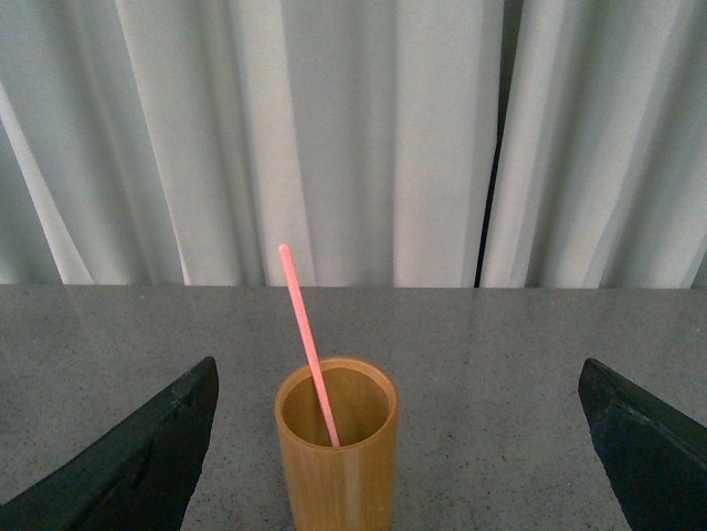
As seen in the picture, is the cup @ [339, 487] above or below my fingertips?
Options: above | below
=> below
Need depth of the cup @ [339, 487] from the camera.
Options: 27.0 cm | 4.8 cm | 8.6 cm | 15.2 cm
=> 27.0 cm
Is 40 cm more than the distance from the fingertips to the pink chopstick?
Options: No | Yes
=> Yes
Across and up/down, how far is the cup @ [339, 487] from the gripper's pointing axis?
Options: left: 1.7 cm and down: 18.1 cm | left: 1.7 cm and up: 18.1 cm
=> left: 1.7 cm and down: 18.1 cm
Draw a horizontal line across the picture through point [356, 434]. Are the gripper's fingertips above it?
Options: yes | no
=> yes
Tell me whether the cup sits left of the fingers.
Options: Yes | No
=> Yes
